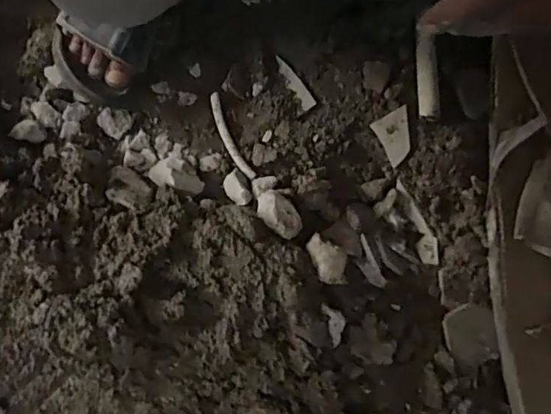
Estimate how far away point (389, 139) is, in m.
0.565
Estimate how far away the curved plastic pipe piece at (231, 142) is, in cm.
57.6
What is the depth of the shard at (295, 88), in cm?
59.3
